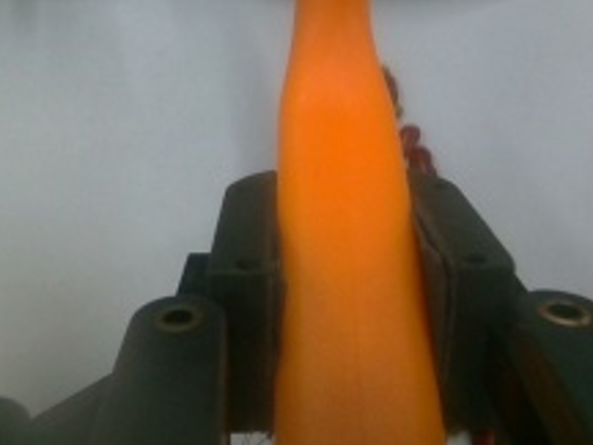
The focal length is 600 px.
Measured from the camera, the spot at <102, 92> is 242 mm away.
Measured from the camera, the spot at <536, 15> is 233 mm away.
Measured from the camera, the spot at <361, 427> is 71 mm away.
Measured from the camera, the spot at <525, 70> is 217 mm away.
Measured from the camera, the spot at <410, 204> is 89 mm away.
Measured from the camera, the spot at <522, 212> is 183 mm away.
